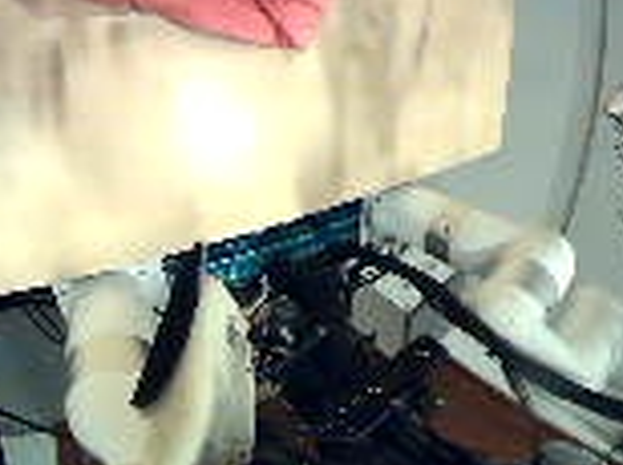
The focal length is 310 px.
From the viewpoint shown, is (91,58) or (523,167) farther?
(523,167)

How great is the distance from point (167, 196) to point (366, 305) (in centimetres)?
124.8

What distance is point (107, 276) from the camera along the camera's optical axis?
1.031 ft

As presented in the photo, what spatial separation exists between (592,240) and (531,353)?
97.4 centimetres

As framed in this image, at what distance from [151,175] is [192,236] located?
8.3 centimetres

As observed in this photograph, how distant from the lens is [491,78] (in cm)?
51.8

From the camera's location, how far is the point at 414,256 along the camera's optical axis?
54.88 inches

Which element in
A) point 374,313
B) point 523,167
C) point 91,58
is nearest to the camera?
point 91,58

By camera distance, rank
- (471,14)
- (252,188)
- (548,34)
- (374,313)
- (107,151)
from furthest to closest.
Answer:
1. (374,313)
2. (548,34)
3. (471,14)
4. (252,188)
5. (107,151)

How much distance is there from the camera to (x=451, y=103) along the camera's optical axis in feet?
1.55

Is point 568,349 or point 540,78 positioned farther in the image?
point 540,78

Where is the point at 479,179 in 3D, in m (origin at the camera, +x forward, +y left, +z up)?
(1.173, -0.707, 0.192)

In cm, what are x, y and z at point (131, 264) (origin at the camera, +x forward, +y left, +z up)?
(30.5, 18.9, -4.2)

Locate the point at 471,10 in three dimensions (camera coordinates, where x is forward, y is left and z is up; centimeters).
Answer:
(40.0, -28.7, 37.6)

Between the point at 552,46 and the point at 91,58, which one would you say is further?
the point at 552,46

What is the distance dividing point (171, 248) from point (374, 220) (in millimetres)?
333

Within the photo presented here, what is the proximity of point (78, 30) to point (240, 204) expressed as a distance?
237 mm

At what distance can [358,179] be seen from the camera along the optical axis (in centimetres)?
42.6

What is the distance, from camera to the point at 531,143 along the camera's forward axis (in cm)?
92.9

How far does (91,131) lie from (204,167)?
0.12m

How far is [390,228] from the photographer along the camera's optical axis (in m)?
0.51

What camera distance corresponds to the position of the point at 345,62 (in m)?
0.33

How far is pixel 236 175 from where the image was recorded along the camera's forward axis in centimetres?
32.3
